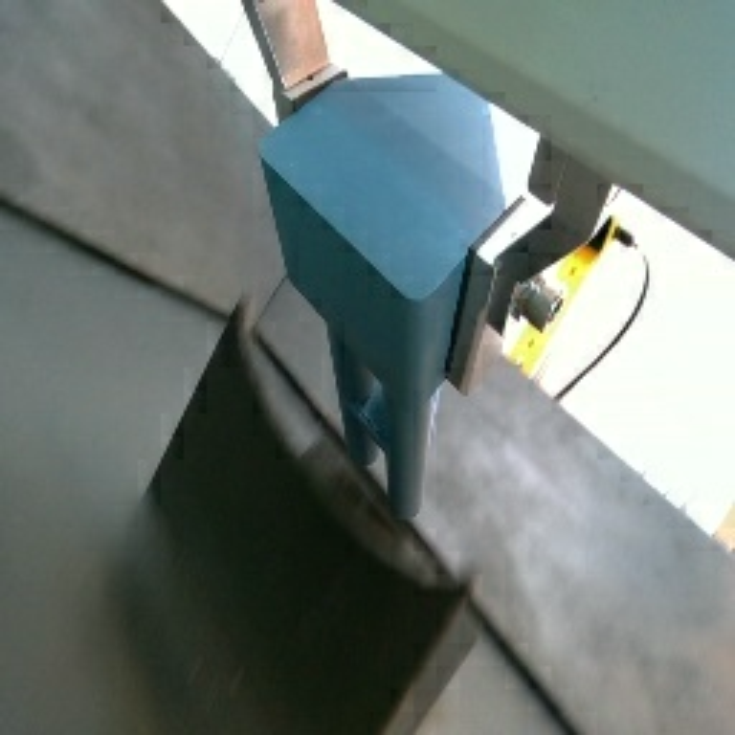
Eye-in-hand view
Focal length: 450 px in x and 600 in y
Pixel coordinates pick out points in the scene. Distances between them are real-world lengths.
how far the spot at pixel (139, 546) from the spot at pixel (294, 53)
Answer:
roughly 5.4 inches
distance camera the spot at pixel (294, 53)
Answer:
5.0 inches, roughly.
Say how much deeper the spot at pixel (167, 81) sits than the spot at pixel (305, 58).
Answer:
About 11.0 inches further away.
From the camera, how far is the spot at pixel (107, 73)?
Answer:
14.1 inches or so.
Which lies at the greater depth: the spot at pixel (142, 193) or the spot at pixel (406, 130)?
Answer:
I think the spot at pixel (142, 193).
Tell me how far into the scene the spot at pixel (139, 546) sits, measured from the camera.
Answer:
Looks like 6.5 inches.
